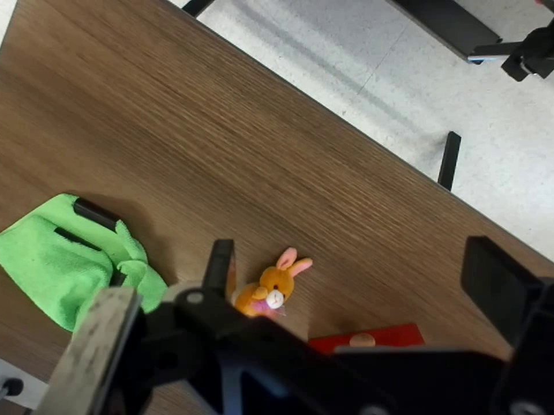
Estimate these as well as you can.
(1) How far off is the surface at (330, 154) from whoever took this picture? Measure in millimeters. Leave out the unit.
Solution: 423
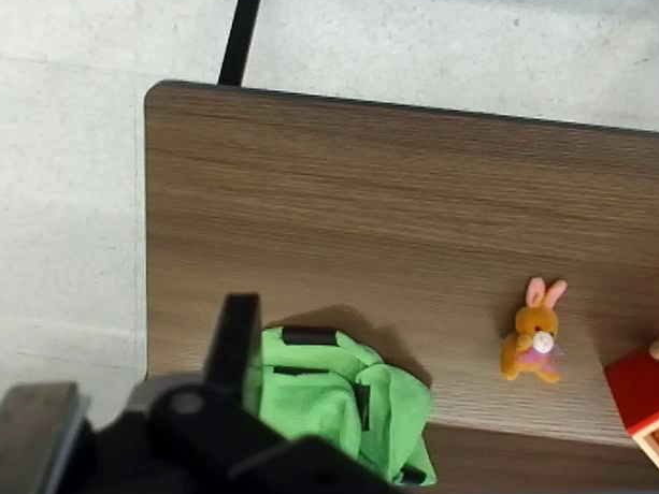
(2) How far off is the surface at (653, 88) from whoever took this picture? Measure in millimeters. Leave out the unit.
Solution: 1365
